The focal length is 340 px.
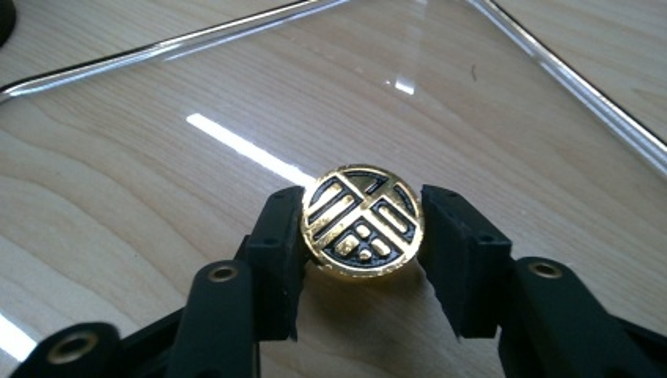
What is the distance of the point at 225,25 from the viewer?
0.17 m

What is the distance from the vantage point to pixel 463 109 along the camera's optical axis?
0.15 metres

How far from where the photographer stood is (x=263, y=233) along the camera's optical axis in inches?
2.90

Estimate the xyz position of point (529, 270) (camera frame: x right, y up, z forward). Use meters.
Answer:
(0.037, -0.015, 0.065)

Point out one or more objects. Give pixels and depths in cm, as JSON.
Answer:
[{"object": "round black-and-gold knob", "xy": [362, 221], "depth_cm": 8.6}]

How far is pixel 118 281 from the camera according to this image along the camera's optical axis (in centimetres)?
10.7

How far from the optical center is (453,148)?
137mm

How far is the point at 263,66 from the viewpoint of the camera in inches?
6.10

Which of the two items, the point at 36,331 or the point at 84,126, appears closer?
the point at 36,331

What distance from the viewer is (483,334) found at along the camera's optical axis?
0.239 feet

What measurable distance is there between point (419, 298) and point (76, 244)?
0.11 meters

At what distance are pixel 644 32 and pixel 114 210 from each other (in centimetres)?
26.4

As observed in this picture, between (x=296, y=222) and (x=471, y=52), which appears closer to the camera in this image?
(x=296, y=222)

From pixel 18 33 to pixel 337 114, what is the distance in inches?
6.16

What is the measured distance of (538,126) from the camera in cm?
14.5

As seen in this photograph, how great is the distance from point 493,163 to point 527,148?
0.02 meters

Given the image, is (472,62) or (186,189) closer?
(186,189)

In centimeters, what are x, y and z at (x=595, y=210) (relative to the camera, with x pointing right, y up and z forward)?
(9.8, -0.8, 12.7)
